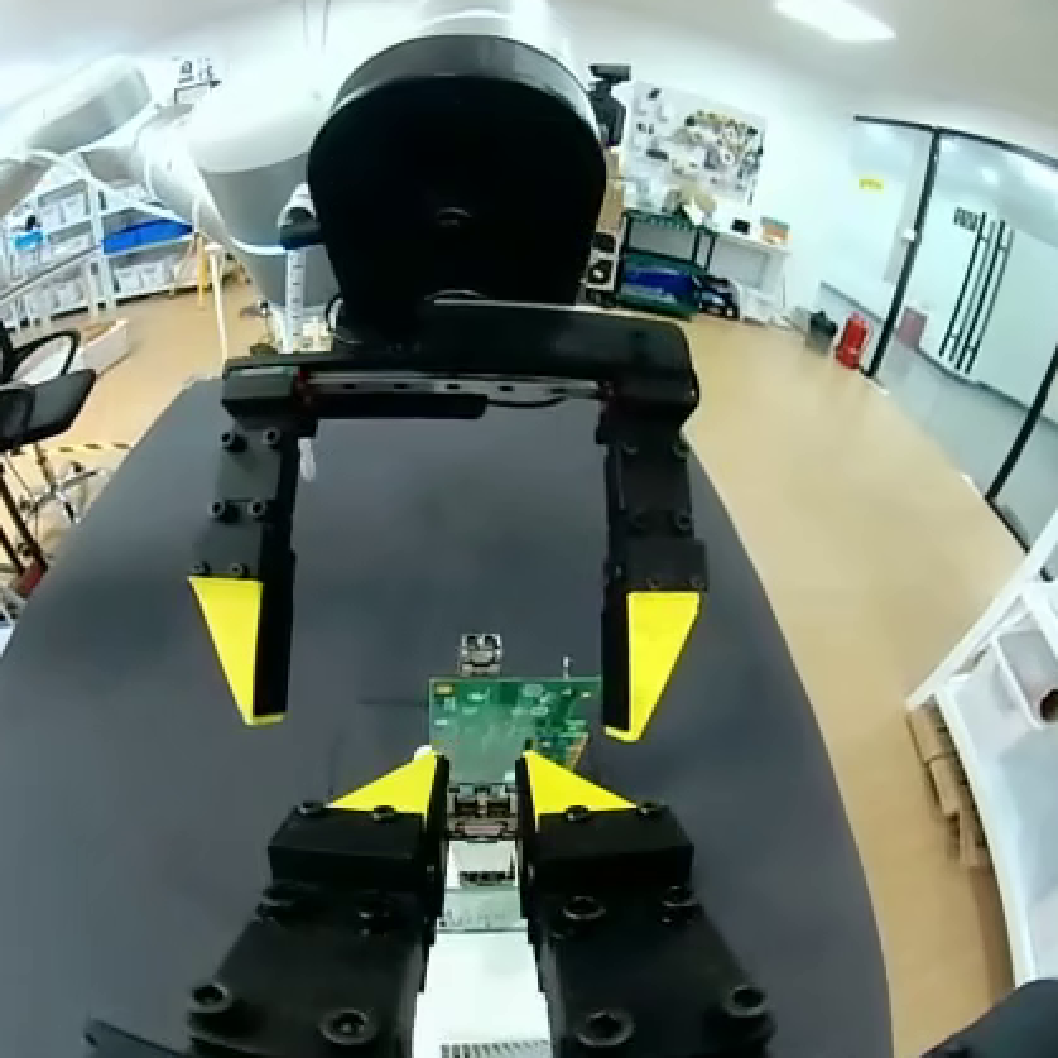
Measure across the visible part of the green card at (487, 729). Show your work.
Actual span: about 6.7 cm
Edges: (427, 729), (589, 729)
Span in pixels = 589 - 427 = 162 px
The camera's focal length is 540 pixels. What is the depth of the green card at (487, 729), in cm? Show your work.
Depth = focal length * actual span / span in pixels = 540 * 6.7 / 162 = 22.3 cm
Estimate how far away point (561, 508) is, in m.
0.495
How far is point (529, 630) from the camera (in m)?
0.391
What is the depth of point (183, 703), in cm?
31.5
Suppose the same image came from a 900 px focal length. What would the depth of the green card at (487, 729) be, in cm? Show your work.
Depth = focal length * actual span / span in pixels = 900 * 6.7 / 162 = 37.2 cm
